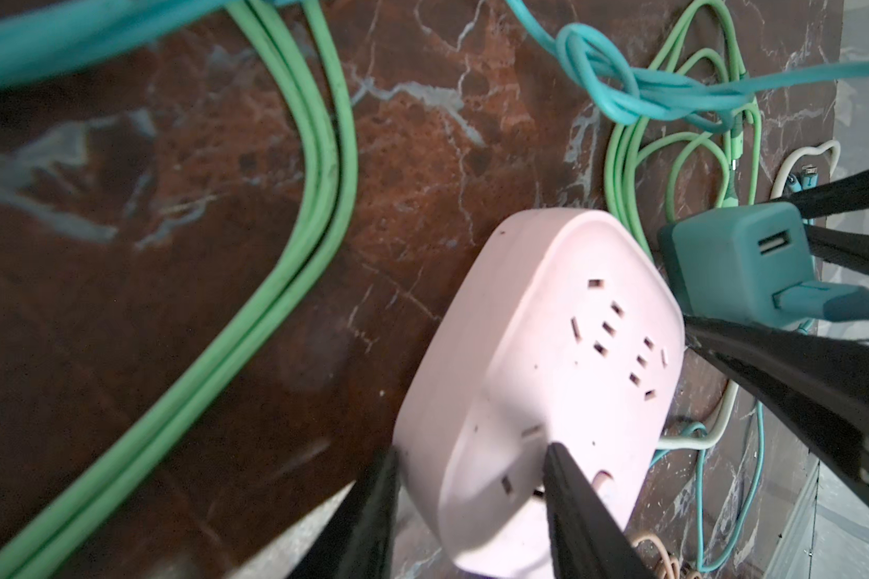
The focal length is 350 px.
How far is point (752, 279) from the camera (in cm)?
12.0
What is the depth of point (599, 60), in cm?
11.6
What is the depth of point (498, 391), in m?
0.083
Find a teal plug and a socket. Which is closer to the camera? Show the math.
Teal plug: at (736, 251), depth ≈ 12.0 cm
Socket: at (551, 360), depth ≈ 9.2 cm
Comparison: 9.2 < 12.0
Closer: socket
